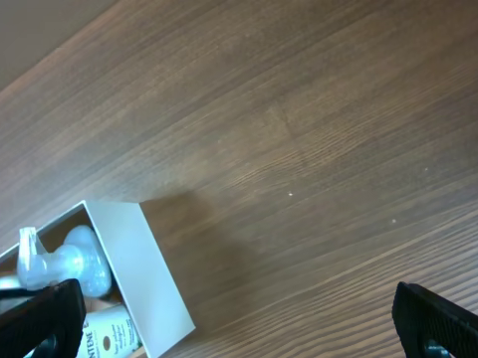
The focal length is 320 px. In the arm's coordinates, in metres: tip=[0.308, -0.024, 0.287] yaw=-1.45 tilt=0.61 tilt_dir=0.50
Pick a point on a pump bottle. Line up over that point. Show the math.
Pump bottle: pixel (62, 264)
Going straight down, the gripper lands at: (310, 240)
Offset right in the picture ≈ -0.225 m
Offset up in the picture ≈ -0.022 m
Picture right, in the arm's axes = (cos(yaw), sin(yaw)) = (cos(-1.45), sin(-1.45)) = (0.121, -0.993)
Picture up, in the arm's axes = (-sin(yaw), cos(yaw)) = (0.993, 0.121)
Move = offset right × picture right + offset up × picture up = -0.225 × (0.121, -0.993) + (-0.022) × (0.993, 0.121) = (-0.049, 0.221) m
Goal = tip + move = (0.308, -0.024) + (-0.049, 0.221) = (0.259, 0.197) m
Distance to move = √((-0.049)² + 0.221²) = 0.226 m
Lined up before the move (within 0.02 m)? 0.226 ≥ 0.02, so no
